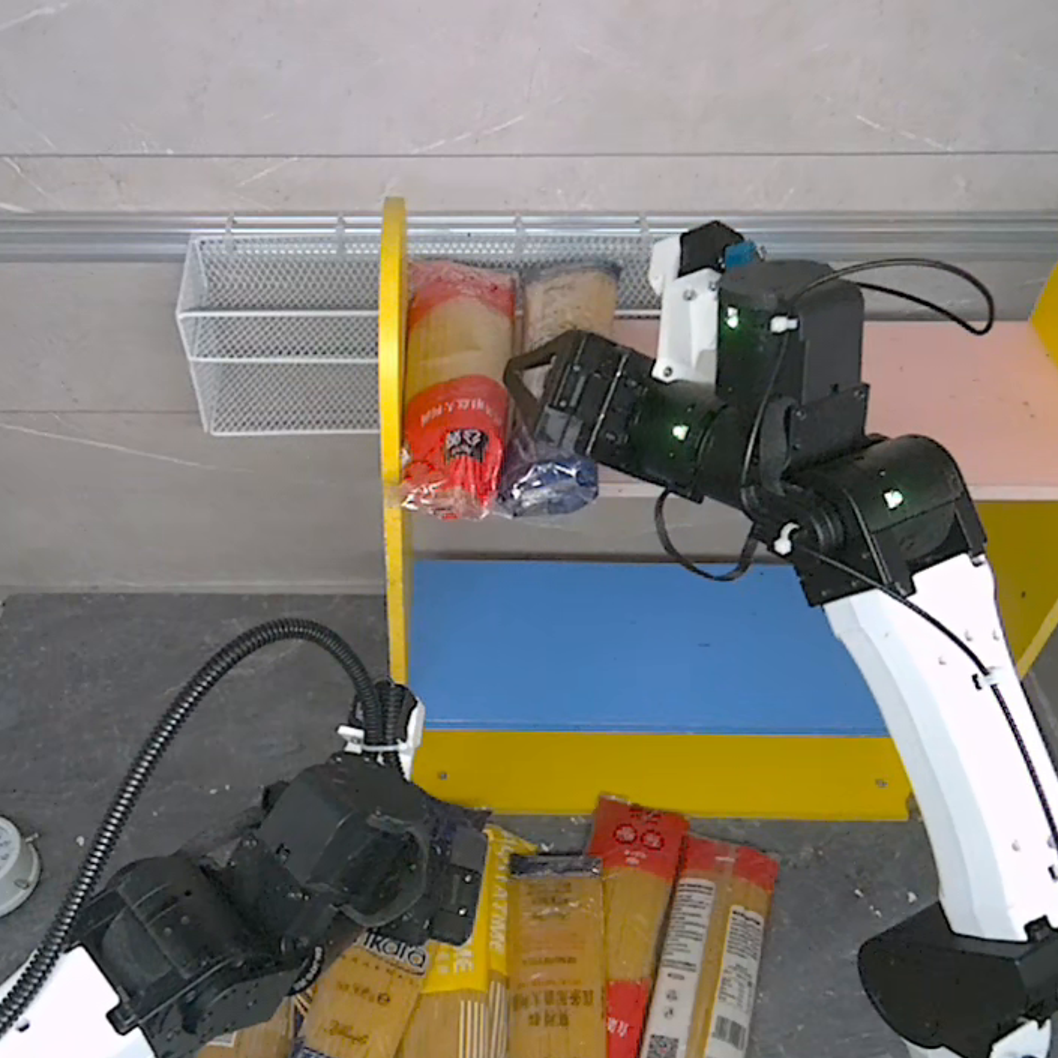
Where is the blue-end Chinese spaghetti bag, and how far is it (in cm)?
(560, 937), 91.9 cm
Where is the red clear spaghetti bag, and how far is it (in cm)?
(461, 320), 80.2 cm
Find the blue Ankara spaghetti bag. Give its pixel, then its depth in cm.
(366, 991), 84.7 cm
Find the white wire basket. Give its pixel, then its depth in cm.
(249, 305), 99.9 cm
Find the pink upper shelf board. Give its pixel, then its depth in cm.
(998, 393), 79.9 cm
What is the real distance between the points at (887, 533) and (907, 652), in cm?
5.6
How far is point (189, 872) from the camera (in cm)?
51.2
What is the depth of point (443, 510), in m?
0.69
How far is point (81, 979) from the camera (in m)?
0.47
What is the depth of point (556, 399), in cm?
62.5
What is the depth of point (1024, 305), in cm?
84.3
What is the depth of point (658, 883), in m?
0.97
